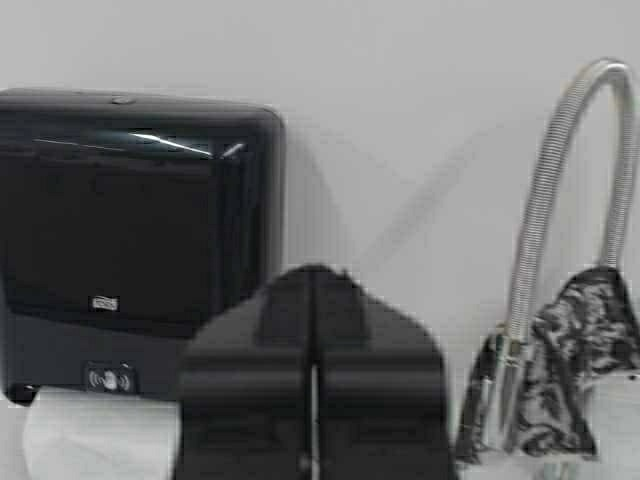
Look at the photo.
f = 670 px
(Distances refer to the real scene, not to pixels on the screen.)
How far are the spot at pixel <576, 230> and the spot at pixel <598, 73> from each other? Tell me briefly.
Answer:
It's about 26.7 cm.
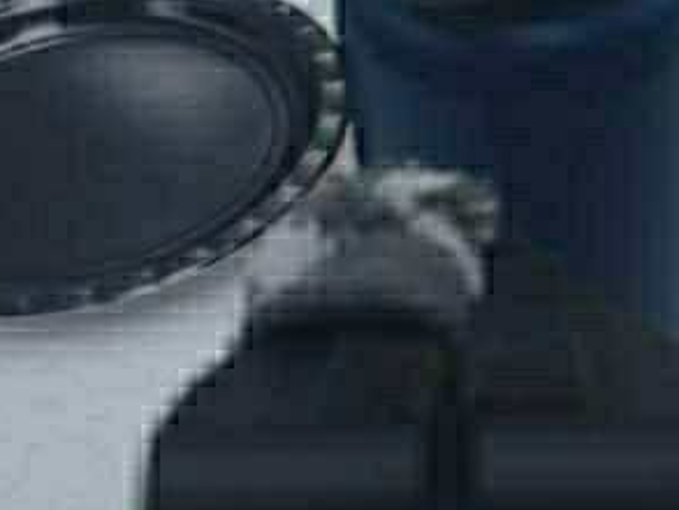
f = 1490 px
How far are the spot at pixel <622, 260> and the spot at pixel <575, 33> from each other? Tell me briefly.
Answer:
It's about 5.2 cm.
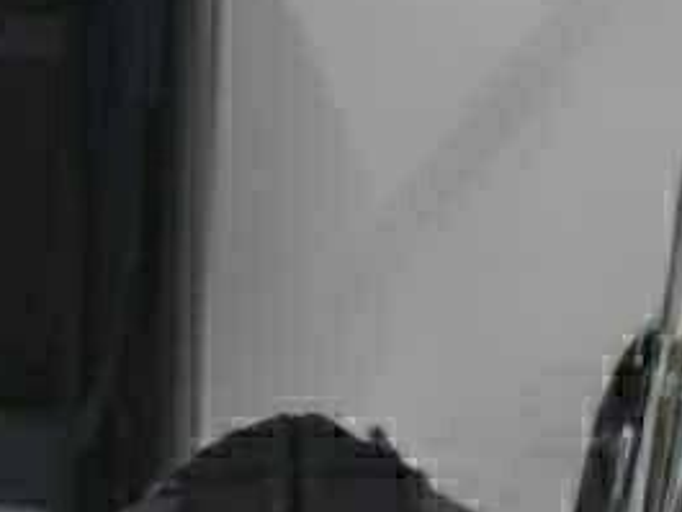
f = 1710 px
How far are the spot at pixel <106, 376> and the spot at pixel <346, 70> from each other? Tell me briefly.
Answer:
It's about 23.0 cm.
